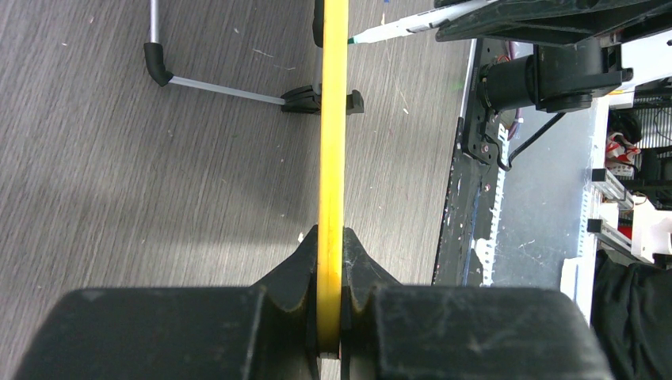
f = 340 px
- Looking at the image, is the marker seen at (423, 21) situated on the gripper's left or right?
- Right
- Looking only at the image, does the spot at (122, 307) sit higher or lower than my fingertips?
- Lower
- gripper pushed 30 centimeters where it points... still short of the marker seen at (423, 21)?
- No
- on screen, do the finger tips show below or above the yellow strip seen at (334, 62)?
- Below
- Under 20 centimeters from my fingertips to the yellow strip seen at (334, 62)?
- Yes
